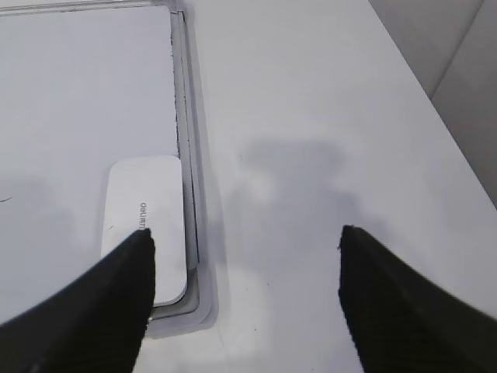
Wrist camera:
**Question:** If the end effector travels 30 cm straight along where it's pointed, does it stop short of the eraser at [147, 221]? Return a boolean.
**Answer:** false

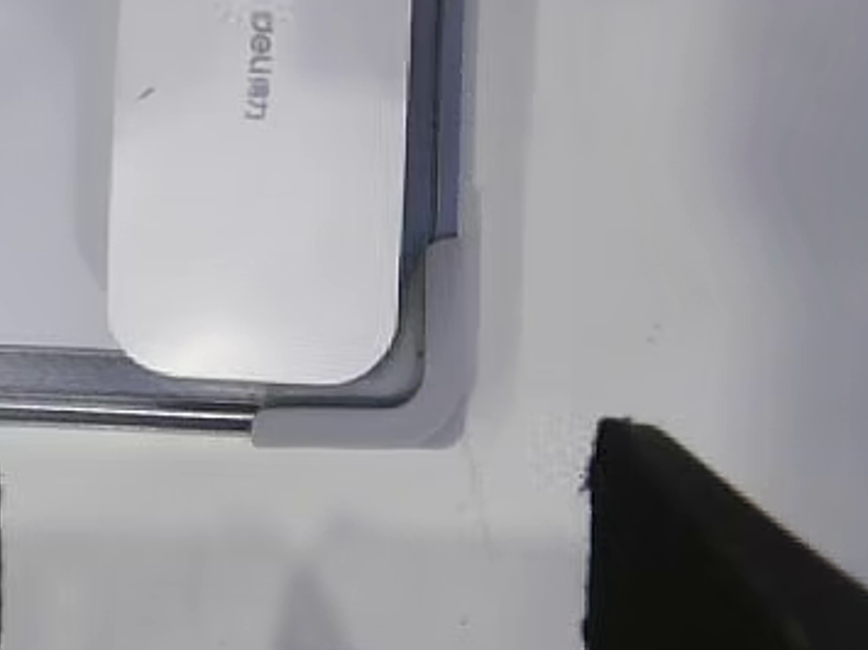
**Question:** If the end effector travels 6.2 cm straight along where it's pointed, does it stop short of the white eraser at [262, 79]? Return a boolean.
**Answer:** true

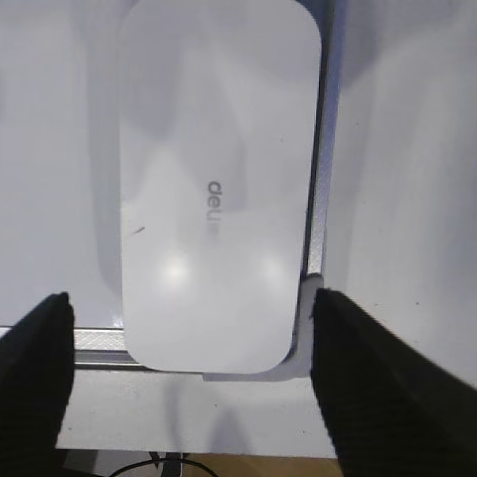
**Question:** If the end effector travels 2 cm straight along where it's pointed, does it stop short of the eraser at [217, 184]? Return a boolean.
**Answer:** true

